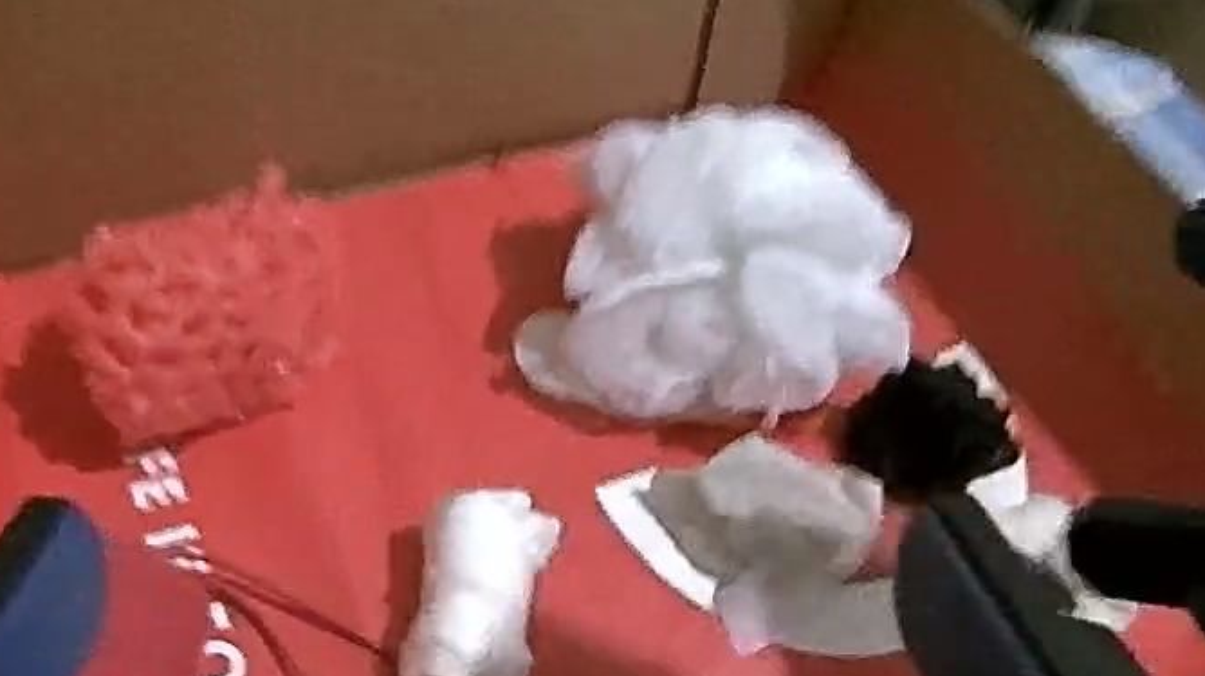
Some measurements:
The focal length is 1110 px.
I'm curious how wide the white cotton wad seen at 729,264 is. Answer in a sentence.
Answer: It measures about 8.8 centimetres.
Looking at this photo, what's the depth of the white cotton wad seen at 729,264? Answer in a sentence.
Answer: The camera is 27.1 centimetres from the white cotton wad seen at 729,264.
